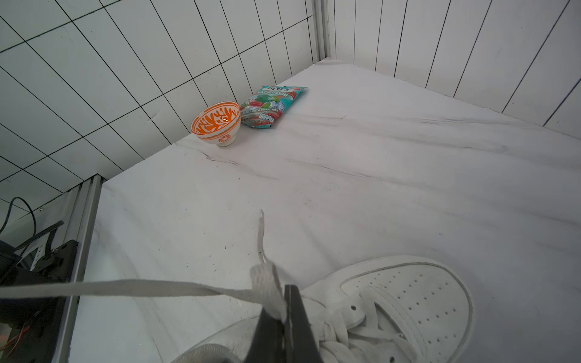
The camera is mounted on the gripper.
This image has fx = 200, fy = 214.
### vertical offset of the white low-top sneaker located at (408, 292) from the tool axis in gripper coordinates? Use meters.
For the arm to point straight at the white low-top sneaker located at (408, 292), its up/down shift in the end effector's frame is 0.063 m down.

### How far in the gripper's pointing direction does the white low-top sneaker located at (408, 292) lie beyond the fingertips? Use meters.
Depth-wise, along the approach, the white low-top sneaker located at (408, 292) lies in front of the fingers by 0.049 m.

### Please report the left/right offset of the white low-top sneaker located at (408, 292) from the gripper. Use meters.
Laterally, the white low-top sneaker located at (408, 292) lies away from the gripper tips by 0.103 m to the right.

